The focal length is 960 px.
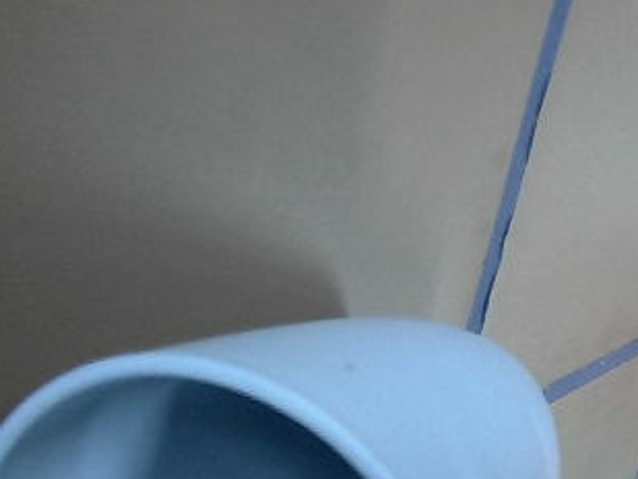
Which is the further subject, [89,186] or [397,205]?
[397,205]

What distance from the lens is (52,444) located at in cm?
15.6

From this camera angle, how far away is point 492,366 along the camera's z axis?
0.188 m

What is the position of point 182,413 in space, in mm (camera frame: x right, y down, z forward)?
(-25, 32, 179)

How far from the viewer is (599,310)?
0.348m

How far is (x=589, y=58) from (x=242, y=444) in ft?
0.506

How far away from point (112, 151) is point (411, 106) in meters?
0.078

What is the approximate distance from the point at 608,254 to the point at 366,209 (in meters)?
0.161

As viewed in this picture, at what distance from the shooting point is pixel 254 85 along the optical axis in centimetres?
17.0

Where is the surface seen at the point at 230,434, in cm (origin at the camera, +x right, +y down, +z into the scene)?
(-1.7, 3.8, 18.9)

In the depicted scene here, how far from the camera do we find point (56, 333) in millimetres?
153

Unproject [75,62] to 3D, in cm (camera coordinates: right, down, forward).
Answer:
(-3.3, -2.4, 14.1)

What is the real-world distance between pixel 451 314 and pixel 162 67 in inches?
4.94

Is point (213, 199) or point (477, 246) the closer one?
point (213, 199)

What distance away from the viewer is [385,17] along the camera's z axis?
0.630 feet

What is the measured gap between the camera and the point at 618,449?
16.84 inches

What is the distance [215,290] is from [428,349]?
4.0 centimetres

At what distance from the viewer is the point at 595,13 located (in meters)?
0.266

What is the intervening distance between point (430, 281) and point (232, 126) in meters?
0.087

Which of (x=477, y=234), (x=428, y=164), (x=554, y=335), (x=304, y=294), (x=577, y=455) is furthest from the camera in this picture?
(x=577, y=455)

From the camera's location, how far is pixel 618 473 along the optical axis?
0.441 meters

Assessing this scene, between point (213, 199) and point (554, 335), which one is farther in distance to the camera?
point (554, 335)

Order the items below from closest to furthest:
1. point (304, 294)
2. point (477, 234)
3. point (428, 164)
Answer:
point (304, 294), point (428, 164), point (477, 234)
